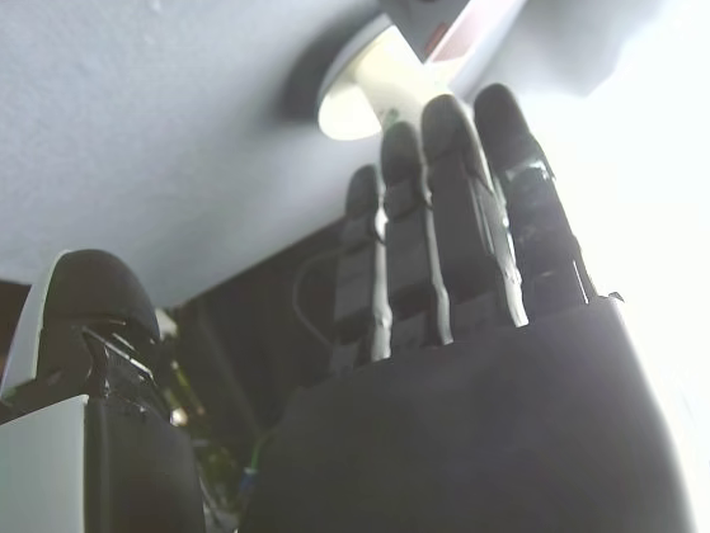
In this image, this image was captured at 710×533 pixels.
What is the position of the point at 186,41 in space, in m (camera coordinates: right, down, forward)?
(-0.103, -0.139, 0.276)

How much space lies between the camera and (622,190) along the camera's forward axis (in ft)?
1.851

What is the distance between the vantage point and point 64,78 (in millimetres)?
253

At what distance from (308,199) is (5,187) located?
16.68 inches

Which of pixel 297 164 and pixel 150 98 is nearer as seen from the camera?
pixel 150 98

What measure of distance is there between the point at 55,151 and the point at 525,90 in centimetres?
55.9

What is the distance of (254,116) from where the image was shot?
0.395 meters

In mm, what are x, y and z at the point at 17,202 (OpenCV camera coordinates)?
(-240, -45, 325)

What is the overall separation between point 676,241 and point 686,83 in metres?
0.216

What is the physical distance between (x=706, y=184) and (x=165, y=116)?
1.934 feet

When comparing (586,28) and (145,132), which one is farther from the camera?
(586,28)

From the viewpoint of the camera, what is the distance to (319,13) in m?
0.319

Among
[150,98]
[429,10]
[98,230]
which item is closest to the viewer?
[429,10]

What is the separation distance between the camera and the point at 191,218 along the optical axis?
51.4cm

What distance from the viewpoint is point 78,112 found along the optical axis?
0.281m

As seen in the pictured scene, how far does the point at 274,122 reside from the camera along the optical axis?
1.390 ft

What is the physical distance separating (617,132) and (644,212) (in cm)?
12.2

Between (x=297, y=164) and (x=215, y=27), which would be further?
(x=297, y=164)

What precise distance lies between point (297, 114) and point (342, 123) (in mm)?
44

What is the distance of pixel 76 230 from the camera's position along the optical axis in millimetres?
400

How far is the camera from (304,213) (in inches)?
29.57

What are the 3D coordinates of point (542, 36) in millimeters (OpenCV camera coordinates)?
(244, -300, 531)

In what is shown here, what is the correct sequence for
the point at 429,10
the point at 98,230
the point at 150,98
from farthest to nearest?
1. the point at 98,230
2. the point at 150,98
3. the point at 429,10
